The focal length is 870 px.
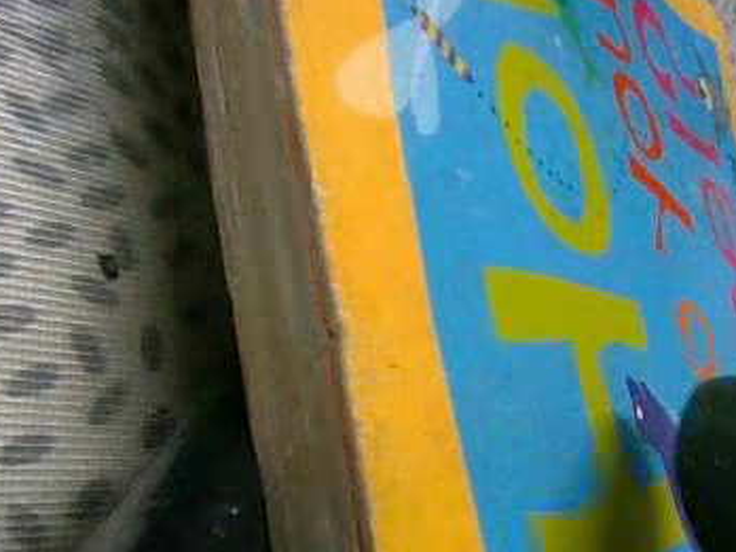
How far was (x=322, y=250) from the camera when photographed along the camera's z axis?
0.08 metres

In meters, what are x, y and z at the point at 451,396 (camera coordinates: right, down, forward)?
(0.008, 0.012, 0.083)

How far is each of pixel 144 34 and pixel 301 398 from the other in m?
0.07

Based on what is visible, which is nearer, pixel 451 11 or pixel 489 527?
pixel 489 527

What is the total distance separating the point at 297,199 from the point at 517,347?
0.03 meters

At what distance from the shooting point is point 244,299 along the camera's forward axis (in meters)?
0.08

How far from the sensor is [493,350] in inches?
3.62

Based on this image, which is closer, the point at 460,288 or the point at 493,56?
the point at 460,288

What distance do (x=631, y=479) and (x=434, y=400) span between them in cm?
4.2

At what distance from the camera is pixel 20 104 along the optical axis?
0.10 meters

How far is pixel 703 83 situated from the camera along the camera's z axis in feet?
0.70

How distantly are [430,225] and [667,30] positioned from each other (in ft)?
0.44

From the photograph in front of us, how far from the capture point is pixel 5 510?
0.09m

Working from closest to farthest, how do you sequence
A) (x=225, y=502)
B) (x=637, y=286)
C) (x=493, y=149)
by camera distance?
(x=225, y=502)
(x=493, y=149)
(x=637, y=286)

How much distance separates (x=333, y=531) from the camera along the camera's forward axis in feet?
0.23

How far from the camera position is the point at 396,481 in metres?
0.07

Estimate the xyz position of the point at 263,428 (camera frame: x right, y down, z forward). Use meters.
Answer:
(-0.009, 0.014, 0.078)

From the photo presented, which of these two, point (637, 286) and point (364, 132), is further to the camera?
point (637, 286)

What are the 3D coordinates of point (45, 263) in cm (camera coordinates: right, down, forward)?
(-3.6, -0.1, 10.0)

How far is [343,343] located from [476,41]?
2.23 inches

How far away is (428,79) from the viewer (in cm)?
10.0

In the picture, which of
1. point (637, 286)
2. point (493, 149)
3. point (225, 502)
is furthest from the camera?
point (637, 286)
